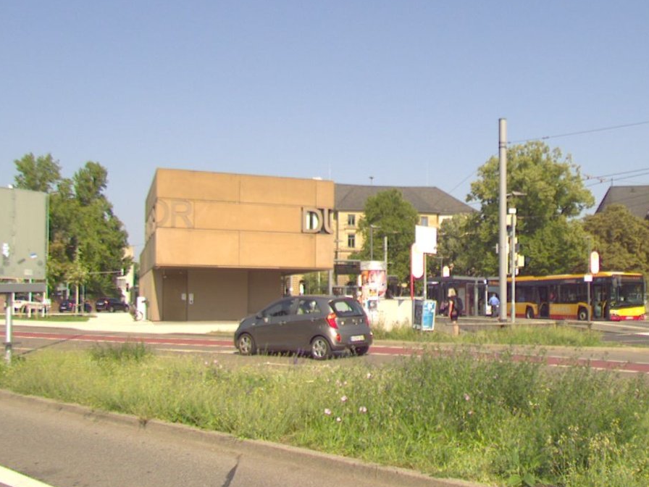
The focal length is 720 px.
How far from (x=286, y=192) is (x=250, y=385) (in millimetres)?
29813

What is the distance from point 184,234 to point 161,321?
568 cm

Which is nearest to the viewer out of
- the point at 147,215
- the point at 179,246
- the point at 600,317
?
the point at 179,246

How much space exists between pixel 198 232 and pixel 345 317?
22361mm

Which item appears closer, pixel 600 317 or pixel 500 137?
pixel 500 137

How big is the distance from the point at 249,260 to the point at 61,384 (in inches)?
1129

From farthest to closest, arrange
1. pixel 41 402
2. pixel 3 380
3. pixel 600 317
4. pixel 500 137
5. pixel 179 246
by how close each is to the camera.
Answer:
pixel 600 317 → pixel 179 246 → pixel 500 137 → pixel 3 380 → pixel 41 402

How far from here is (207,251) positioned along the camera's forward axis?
37591 millimetres

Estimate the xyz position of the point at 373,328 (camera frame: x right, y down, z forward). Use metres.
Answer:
(1.17, 1.95, 16.93)

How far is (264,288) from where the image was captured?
42.2m

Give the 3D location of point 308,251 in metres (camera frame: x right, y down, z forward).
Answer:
(-0.78, 0.43, 38.96)

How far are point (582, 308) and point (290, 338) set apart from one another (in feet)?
94.7

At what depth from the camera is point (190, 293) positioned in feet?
133

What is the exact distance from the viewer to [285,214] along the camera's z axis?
38791 mm

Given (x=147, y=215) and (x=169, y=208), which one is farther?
(x=147, y=215)

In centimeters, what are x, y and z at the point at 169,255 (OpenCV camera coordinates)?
(-753, 61, 3707)

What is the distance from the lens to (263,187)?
38.6 metres

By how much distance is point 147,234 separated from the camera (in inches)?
1763

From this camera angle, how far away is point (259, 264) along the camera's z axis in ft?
125

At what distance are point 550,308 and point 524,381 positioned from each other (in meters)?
39.7

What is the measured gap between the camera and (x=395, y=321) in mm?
23125

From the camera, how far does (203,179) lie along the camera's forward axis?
37816 millimetres
